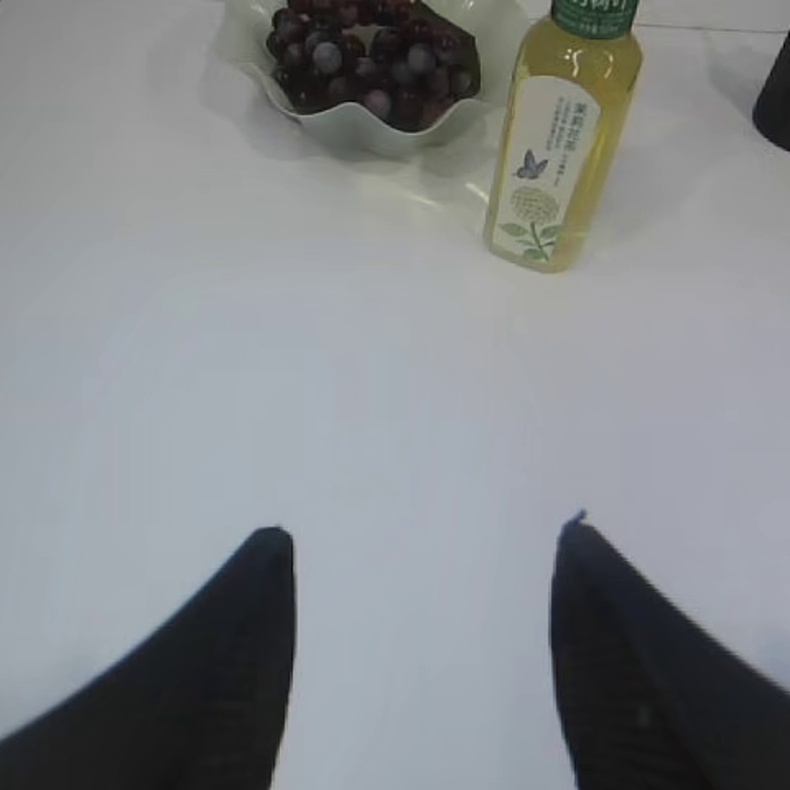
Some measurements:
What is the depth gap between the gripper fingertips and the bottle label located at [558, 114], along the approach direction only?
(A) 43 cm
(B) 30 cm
B
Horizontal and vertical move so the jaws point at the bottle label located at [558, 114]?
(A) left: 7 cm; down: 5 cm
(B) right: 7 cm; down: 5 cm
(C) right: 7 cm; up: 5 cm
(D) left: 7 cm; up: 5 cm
C
